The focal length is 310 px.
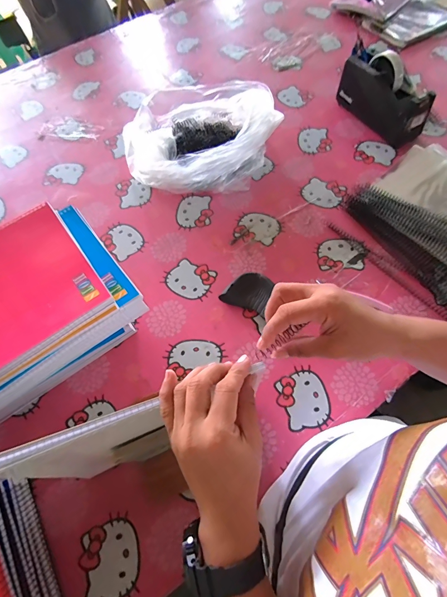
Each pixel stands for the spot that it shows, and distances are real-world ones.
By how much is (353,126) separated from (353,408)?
1.990 ft

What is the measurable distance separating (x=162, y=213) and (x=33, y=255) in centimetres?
24.6

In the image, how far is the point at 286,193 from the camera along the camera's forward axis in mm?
631

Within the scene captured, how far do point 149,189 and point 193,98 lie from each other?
0.776ft

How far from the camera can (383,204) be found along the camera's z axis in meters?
0.59

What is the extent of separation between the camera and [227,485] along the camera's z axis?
9.19 inches

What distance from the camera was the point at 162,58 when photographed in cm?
87.4

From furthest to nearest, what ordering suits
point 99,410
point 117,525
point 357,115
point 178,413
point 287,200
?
point 357,115, point 287,200, point 99,410, point 117,525, point 178,413

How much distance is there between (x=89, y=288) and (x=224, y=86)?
0.52m

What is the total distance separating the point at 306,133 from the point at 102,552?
32.56 inches

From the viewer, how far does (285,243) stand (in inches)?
22.90

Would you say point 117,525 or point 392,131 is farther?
point 392,131

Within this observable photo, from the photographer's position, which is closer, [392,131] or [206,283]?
[206,283]

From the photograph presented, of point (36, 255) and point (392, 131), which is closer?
point (36, 255)

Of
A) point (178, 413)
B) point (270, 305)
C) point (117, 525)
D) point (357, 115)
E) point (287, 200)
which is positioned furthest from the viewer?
point (357, 115)

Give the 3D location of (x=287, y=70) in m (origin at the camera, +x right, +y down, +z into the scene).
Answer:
(0.167, -0.592, 0.816)

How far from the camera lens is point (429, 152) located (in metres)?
0.67

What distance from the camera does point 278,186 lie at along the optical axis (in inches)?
25.37

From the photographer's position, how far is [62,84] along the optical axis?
33.30 inches

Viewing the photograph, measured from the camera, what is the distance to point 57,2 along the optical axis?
127.7cm

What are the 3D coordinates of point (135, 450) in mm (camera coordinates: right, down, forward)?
(-98, 169, 350)

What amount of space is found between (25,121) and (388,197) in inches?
33.77

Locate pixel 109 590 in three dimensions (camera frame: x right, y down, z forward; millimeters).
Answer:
(-137, 351, 379)
